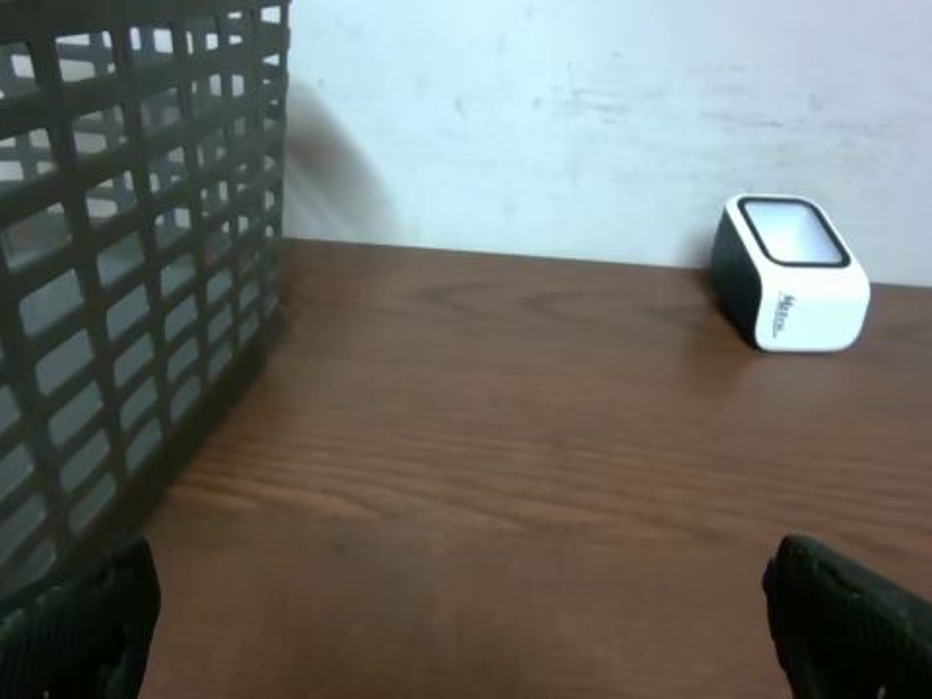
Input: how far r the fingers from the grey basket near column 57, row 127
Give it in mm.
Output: 184 millimetres.
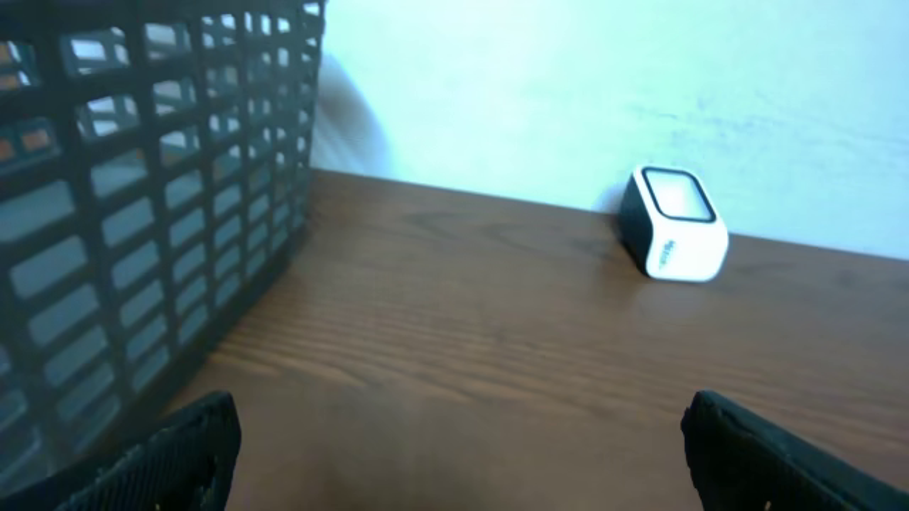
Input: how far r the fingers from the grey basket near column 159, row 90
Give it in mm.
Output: 190 millimetres.
